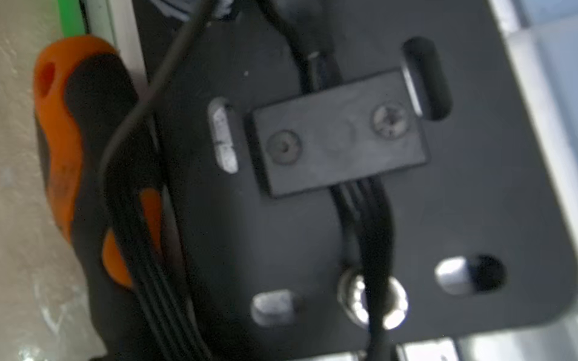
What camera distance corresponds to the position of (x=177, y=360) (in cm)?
7.4

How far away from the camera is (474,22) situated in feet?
0.298

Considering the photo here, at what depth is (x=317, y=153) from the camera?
8.4 cm

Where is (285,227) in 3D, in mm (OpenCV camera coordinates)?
(-2, 9, 86)

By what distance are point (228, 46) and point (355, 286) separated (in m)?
0.052

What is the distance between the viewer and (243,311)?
86 mm

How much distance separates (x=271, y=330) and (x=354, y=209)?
28mm

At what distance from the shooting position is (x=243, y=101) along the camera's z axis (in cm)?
8.7

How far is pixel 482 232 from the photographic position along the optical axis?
0.089 metres

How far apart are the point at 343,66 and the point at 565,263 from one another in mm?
50

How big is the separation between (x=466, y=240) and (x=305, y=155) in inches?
1.27

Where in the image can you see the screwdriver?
(89, 191)

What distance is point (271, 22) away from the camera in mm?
85

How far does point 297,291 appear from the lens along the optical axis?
86mm

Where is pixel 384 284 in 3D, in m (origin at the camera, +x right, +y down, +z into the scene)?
(0.016, 0.018, 0.085)
